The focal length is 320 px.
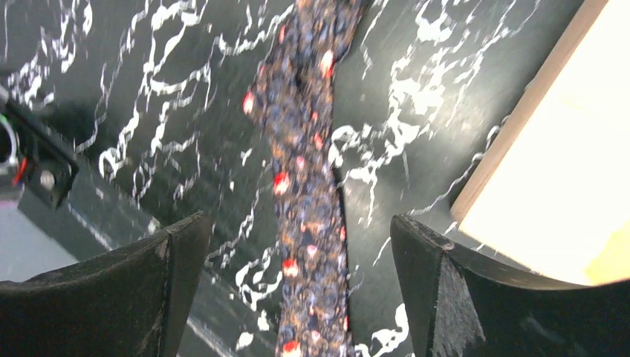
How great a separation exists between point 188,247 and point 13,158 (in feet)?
1.324

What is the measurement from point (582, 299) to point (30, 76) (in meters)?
0.510

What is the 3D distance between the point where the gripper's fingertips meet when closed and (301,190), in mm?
158

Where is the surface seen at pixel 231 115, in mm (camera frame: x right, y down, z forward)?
(-82, -64, 313)

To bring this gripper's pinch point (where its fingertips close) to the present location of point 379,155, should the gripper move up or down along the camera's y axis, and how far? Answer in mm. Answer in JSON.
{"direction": "up", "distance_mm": 40}

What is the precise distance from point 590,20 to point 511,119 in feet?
0.238

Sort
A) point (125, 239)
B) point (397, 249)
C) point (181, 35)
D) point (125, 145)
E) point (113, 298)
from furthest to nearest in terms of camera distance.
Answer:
point (125, 239) → point (125, 145) → point (181, 35) → point (397, 249) → point (113, 298)

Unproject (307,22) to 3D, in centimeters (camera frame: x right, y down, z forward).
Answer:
(-0.7, -13.8, 27.8)

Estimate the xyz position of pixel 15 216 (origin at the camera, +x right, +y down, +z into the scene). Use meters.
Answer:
(-0.395, 0.046, 0.420)

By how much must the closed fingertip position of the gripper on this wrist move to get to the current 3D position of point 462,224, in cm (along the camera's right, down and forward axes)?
(11.2, 1.3, 7.9)

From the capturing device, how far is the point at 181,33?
310mm

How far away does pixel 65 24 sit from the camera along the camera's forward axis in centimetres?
34.3

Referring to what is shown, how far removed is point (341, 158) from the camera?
11.51 inches

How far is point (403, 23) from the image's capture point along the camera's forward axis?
259mm

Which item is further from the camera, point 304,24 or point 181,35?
point 181,35

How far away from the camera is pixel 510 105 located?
25.0 centimetres

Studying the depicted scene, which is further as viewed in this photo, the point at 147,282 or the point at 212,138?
the point at 212,138

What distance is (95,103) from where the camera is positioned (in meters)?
0.352

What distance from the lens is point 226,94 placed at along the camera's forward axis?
310 mm

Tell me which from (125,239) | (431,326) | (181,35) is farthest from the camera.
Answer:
(125,239)

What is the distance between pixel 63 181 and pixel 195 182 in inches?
7.06

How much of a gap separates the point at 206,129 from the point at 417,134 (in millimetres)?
202

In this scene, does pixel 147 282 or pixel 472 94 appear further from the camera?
pixel 472 94

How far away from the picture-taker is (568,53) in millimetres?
201

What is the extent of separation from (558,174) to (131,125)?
40.2cm

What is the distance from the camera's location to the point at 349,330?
32.3 centimetres

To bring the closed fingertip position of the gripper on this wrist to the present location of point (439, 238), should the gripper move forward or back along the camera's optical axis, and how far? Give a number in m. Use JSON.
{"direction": "back", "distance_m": 0.041}
